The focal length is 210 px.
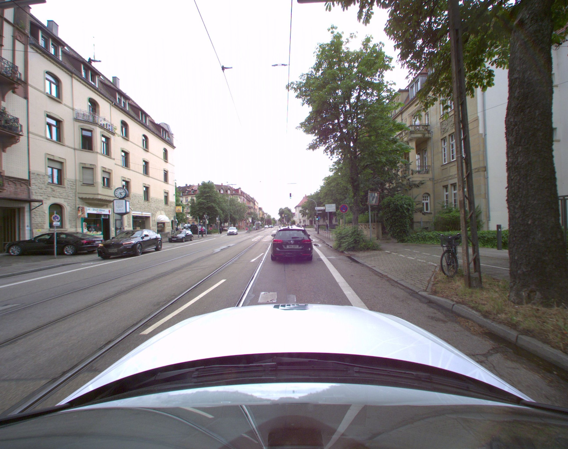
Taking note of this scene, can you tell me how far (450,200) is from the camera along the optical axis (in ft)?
57.3

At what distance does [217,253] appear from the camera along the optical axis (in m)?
12.2

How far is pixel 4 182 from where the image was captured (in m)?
13.8

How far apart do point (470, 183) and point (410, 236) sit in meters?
10.9

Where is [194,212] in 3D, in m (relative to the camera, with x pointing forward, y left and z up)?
(54.61, 24.00, 2.70)

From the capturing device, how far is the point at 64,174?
58.4 ft

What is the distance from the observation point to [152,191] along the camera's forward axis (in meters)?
30.1

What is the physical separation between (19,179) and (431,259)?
25.3 m

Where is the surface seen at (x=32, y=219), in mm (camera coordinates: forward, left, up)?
(15341, 18424, 270)

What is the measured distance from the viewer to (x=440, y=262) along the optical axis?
5.40m

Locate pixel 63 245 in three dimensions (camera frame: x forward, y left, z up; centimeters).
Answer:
(1348, 1422, -140)

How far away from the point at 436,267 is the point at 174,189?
1531 inches

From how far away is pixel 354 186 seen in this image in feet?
42.5

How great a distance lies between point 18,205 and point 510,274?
2487 centimetres

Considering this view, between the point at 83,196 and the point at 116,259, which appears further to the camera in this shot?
the point at 83,196

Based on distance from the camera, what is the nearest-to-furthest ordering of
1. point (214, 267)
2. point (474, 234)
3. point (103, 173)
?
point (474, 234) < point (214, 267) < point (103, 173)

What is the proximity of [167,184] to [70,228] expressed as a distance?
17.5 meters

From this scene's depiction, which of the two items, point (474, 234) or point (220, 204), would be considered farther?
point (220, 204)

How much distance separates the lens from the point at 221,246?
16.8m

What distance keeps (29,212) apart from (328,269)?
21.4m

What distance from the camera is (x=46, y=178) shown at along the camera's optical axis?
16359 millimetres

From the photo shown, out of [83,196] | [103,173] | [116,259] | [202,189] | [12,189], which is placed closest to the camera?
[116,259]

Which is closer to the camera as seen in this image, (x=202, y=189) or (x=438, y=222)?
(x=438, y=222)
